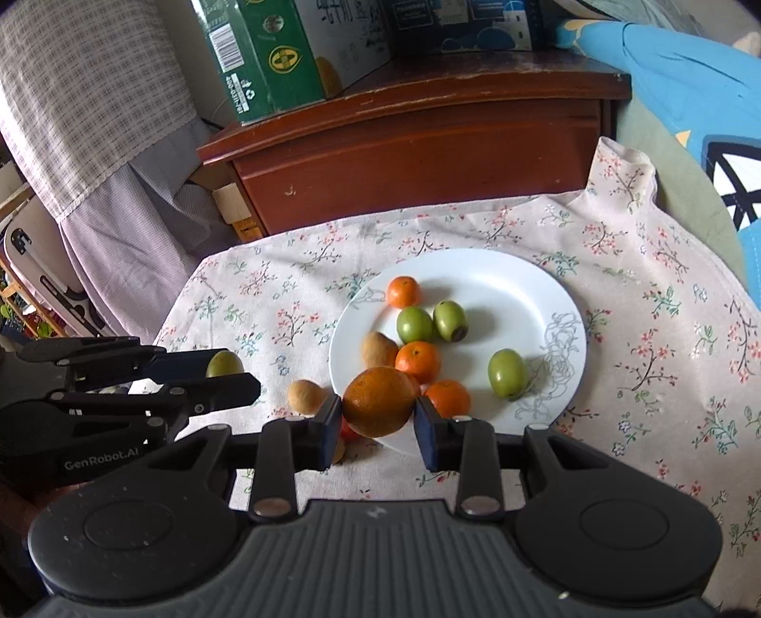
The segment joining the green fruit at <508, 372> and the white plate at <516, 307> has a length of 3.2 inches.
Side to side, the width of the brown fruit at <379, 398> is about 1.2 inches.
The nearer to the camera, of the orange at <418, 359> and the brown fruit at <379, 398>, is the brown fruit.
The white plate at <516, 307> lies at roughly 11.1 inches from the camera.
